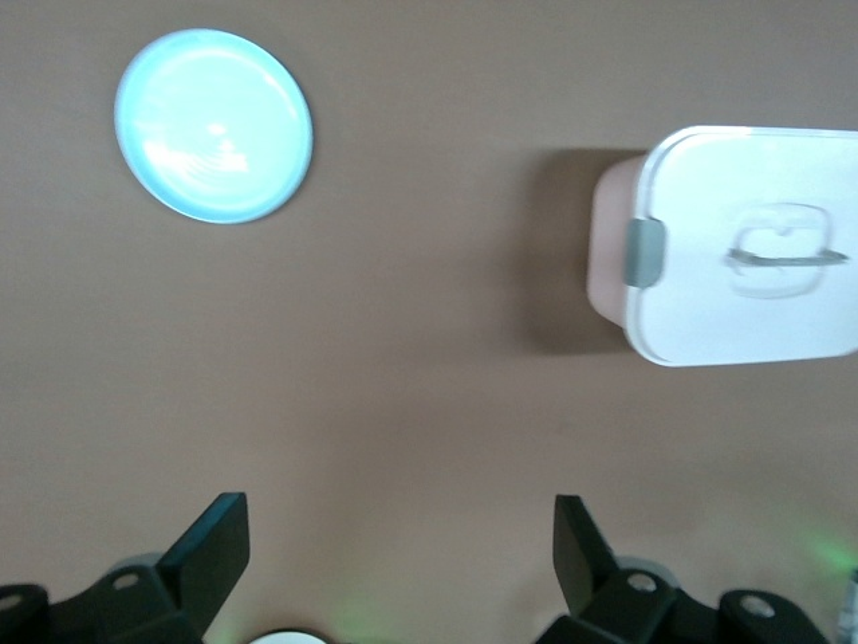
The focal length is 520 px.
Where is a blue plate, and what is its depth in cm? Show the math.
Position in the image: (212, 117)
Endpoints: (149, 190), (278, 61)
Span in pixels = √((278 - 149)² + (190 - 61)²) = 182 px
Actual span ≈ 18.5 cm
Depth = focal length × actual span / span in pixels = 520 × 18.5 / 182 = 52.9 cm
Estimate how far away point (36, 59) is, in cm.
49.6
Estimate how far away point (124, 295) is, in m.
0.559
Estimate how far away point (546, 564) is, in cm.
75.3
